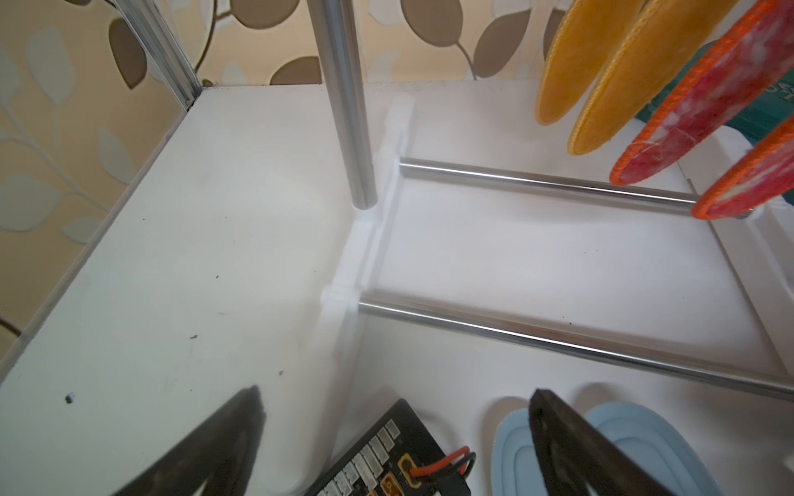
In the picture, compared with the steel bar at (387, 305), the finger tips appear lower.
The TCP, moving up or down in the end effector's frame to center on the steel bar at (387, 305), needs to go 62 mm down.
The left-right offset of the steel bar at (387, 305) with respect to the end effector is 8 mm to the left.
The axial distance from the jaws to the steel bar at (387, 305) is 130 mm.
